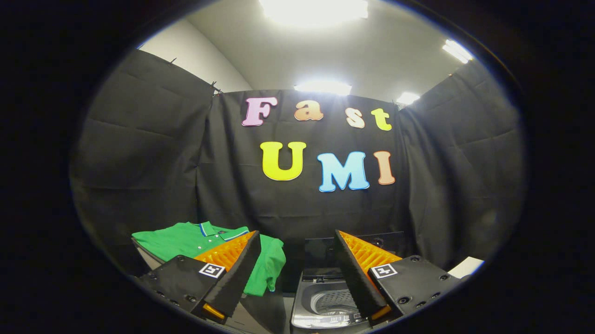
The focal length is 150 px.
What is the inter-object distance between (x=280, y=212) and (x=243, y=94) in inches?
45.47

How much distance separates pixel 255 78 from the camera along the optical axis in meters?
2.178

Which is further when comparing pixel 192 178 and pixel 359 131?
pixel 359 131

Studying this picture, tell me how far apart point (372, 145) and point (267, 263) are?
3.666 ft

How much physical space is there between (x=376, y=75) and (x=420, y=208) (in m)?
2.505

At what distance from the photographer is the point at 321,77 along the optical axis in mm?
2178

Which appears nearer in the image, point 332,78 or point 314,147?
point 314,147

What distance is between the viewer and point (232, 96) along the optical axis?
1.061 meters

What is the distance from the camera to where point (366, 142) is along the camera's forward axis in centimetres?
108.1

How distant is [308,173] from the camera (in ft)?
3.341

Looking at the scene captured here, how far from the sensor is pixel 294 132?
1.095m

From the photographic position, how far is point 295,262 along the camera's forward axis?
88.9 cm

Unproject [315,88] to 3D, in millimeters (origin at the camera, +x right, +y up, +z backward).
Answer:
(260, 1771, -2356)

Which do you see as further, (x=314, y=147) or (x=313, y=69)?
(x=313, y=69)

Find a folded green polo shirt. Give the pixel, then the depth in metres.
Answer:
[186, 241], 0.285 metres

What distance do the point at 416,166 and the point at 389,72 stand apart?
83.69 inches

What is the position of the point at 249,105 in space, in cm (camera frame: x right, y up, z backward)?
(-42.6, 63.2, -108.1)

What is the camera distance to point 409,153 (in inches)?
40.65

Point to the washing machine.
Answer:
(325, 301)
